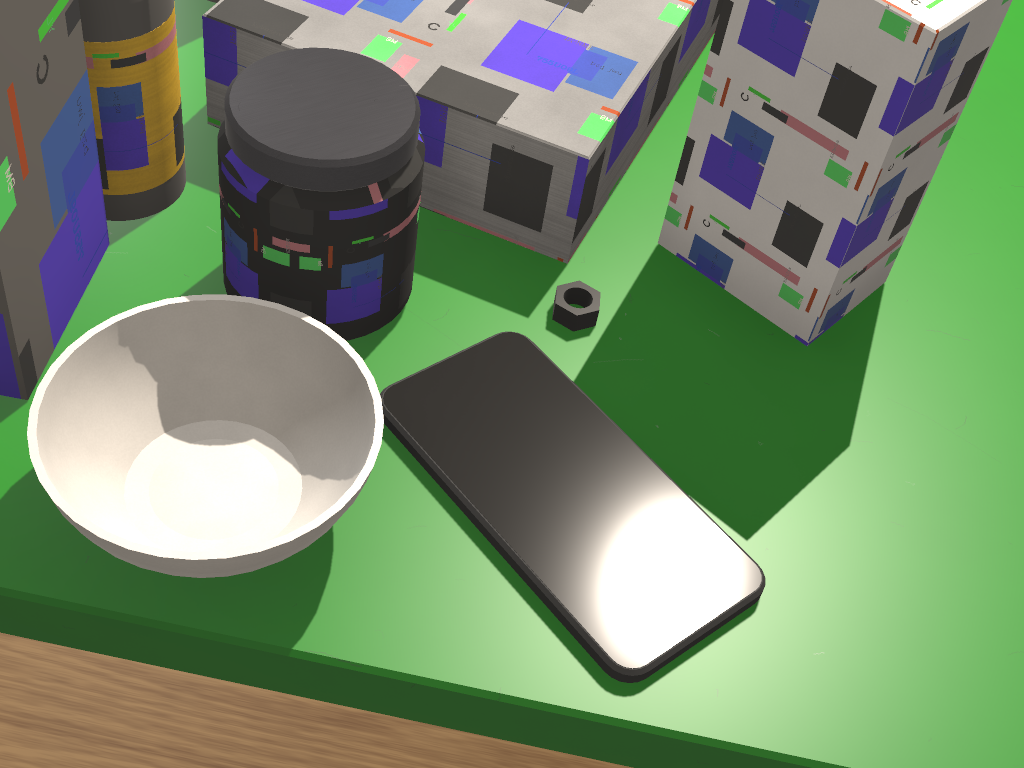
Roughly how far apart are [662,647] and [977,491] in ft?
0.544

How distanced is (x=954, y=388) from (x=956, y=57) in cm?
15.1

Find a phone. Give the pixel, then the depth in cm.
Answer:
(572,504), 51.2 cm

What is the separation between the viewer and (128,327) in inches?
19.71

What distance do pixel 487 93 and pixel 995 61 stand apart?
13.70 inches

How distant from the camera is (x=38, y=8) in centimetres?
46.3

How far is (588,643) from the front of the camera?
1.554ft

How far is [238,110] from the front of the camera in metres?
0.504

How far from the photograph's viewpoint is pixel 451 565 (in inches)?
19.55

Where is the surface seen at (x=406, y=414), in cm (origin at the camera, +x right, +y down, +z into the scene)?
(-4.2, 1.2, 53.2)

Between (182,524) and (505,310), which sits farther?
(505,310)

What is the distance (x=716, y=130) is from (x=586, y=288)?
0.087 metres

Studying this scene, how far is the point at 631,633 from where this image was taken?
47.7 cm

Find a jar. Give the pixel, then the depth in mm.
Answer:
(321,187), 498 mm

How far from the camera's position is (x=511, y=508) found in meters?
0.507

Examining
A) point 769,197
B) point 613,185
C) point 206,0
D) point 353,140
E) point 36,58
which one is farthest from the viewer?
point 206,0

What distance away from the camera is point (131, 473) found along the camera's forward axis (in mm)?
501

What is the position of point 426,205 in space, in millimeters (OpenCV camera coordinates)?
(-40, -83, 626)

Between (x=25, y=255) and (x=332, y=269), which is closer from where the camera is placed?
(x=25, y=255)
